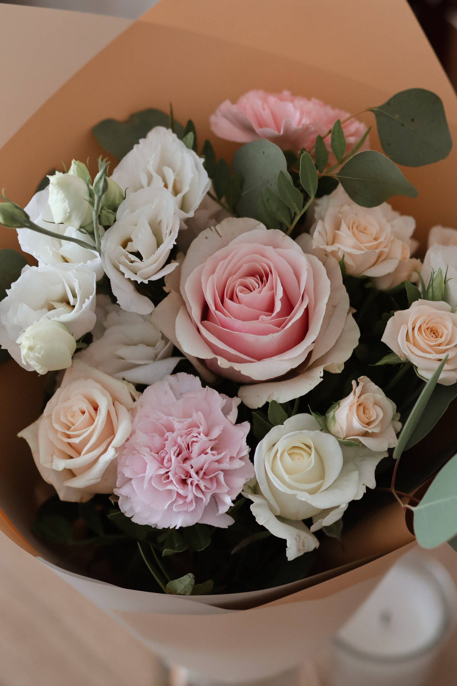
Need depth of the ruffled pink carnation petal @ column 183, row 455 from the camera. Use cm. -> 36.1
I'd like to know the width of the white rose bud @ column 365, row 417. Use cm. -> 3.1
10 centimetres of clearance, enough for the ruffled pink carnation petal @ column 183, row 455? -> yes
